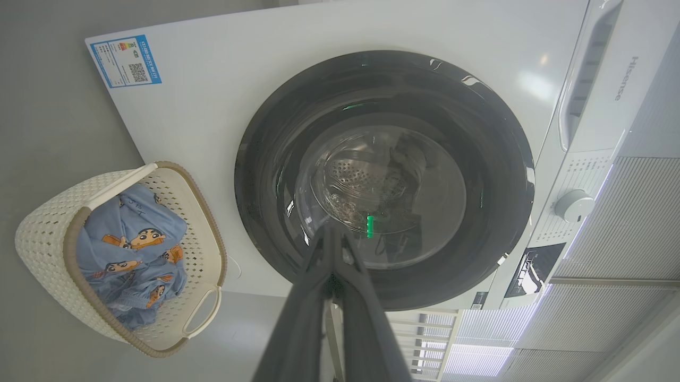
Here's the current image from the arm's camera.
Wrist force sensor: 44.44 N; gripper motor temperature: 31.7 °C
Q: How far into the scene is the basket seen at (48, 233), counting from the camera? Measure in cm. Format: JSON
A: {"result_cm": 29.3}
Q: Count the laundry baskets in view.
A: There is one laundry basket.
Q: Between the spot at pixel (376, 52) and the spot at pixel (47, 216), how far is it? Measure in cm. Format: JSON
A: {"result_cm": 44.9}
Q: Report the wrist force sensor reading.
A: 44.44 N
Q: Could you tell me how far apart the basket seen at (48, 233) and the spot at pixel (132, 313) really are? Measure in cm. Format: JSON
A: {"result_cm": 20.9}
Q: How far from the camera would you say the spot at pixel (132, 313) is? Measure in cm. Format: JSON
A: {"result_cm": 43.1}
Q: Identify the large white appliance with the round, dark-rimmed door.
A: It is a front-loading washing machine.
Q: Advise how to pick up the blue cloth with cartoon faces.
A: Pinch a fold gently and lift slowly.
